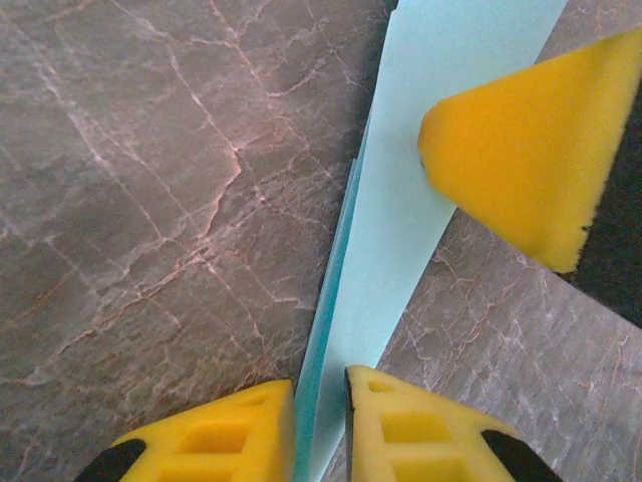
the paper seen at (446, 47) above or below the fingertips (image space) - Above.
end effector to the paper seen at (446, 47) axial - 0.054 m.
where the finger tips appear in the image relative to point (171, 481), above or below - Above.
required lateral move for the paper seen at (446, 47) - Right.
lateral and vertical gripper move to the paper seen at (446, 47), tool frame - Right 0.035 m, then up 0.073 m.
